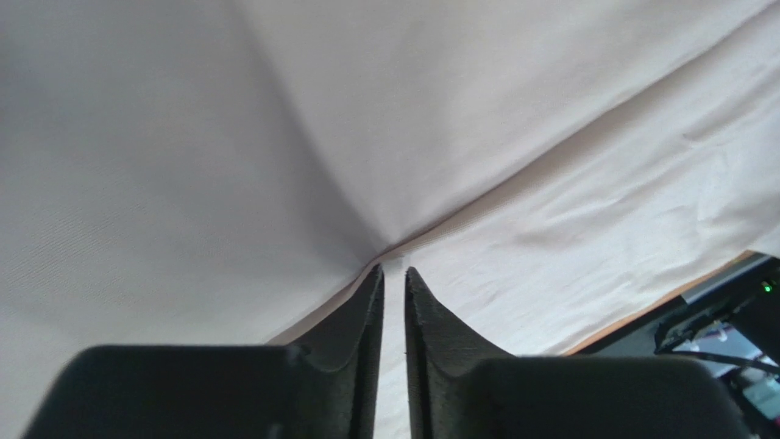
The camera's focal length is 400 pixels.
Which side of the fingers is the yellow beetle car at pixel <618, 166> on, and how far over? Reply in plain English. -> I can't spot any yellow beetle car.
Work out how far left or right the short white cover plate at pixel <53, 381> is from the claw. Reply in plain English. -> I can't see the short white cover plate here.
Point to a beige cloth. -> <229, 138>
